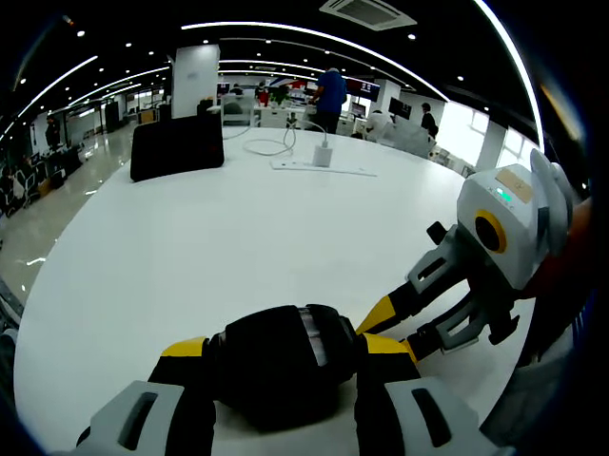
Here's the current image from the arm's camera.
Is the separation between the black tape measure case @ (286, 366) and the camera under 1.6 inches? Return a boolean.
False
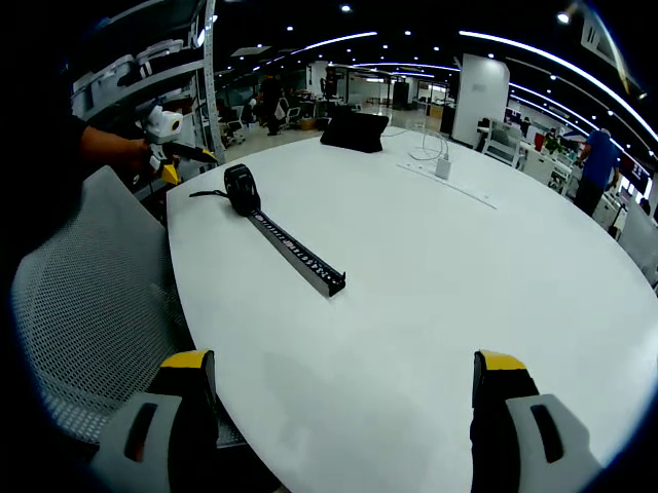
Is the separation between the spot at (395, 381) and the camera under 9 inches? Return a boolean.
True
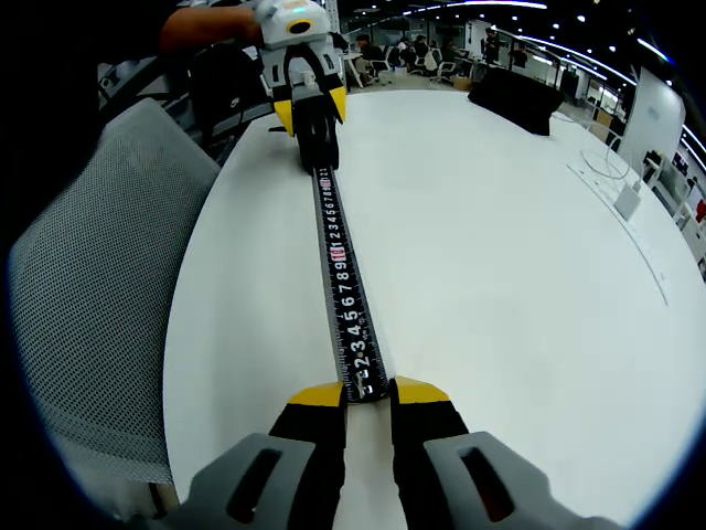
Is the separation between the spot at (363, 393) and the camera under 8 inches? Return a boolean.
True
